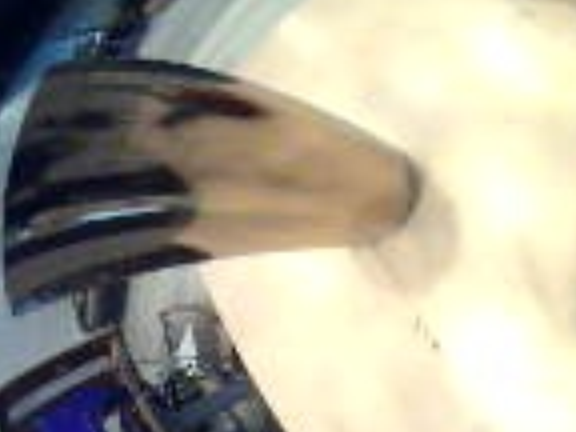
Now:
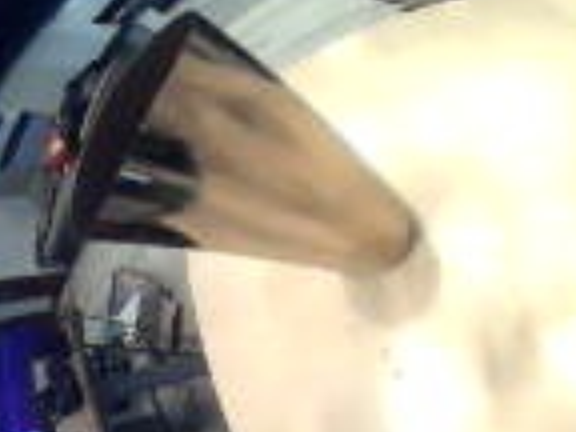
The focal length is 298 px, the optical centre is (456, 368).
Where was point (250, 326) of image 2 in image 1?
[280, 327]
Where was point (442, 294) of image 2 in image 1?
[465, 241]
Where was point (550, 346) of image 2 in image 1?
out of view
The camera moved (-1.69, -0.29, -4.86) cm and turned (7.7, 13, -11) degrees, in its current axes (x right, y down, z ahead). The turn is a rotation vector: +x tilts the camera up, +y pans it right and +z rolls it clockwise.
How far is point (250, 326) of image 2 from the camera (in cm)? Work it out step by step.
In image 1: (280, 327)
Lens distortion: too large to triangulate
Estimated depth ≈ 34.9 cm
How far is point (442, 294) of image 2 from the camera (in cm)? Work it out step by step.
In image 1: (465, 241)
Lens distortion: too large to triangulate
Estimated depth ≈ 31.1 cm
